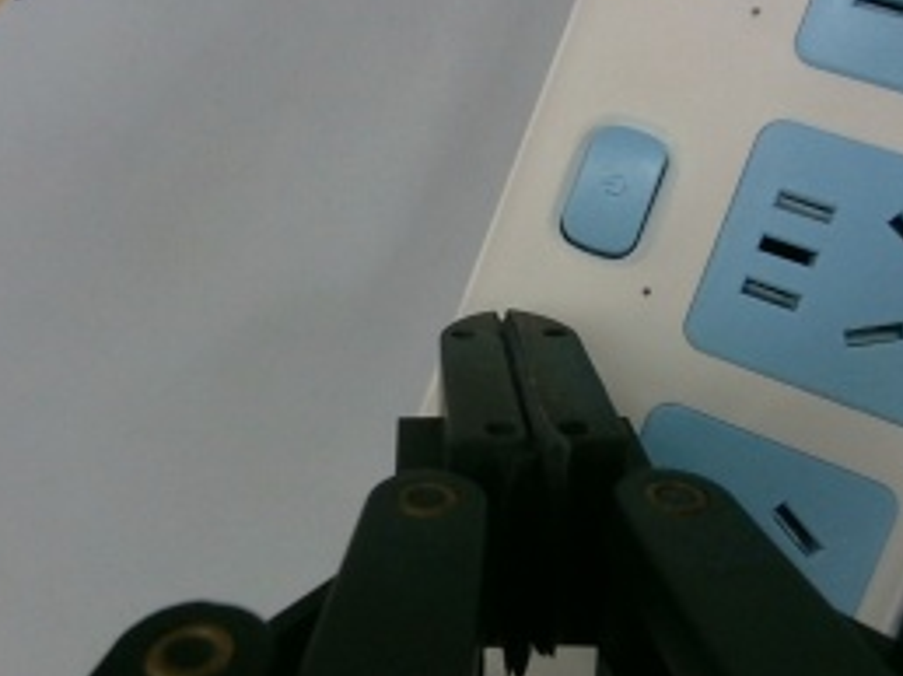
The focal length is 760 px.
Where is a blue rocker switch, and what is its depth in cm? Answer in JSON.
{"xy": [624, 162], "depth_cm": 10.8}
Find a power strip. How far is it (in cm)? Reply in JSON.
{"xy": [841, 64], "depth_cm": 10.3}
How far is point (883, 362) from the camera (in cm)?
10.0
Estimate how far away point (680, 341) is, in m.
0.106
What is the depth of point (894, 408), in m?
0.100
